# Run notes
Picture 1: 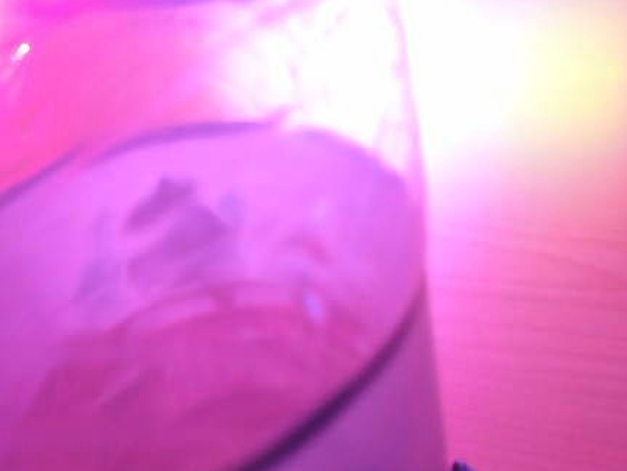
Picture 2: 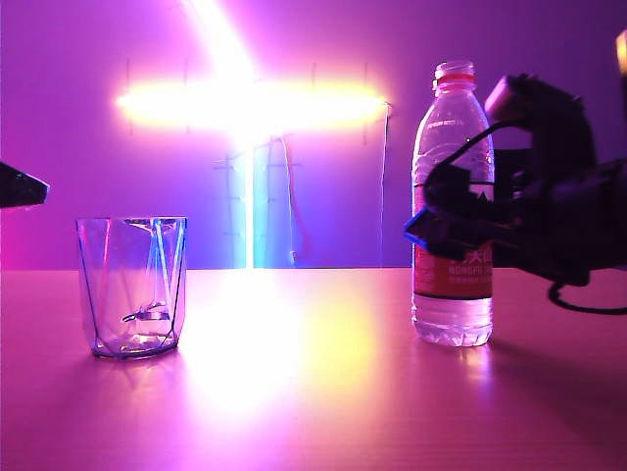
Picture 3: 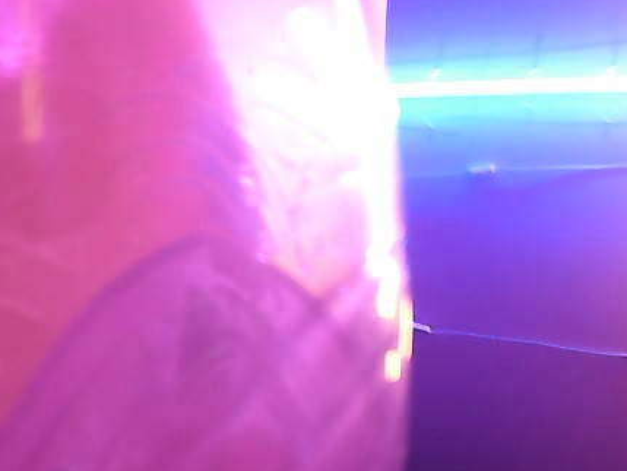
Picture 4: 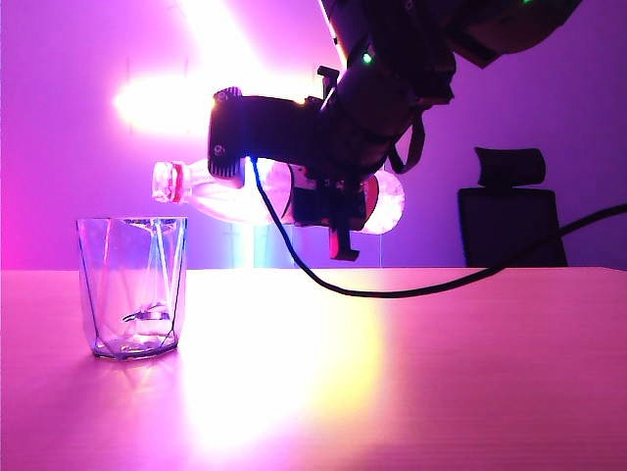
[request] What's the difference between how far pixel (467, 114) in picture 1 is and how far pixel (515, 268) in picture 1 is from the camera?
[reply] 11.2 centimetres
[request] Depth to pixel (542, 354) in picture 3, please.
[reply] 164.6 centimetres
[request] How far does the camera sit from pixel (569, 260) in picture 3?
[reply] 162.4 centimetres
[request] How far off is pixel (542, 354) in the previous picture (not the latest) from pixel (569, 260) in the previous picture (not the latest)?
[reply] 23.2 centimetres
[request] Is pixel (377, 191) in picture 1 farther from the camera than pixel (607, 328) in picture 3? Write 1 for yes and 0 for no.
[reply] 0
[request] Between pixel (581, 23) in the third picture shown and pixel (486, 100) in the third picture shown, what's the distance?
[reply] 26.0 centimetres
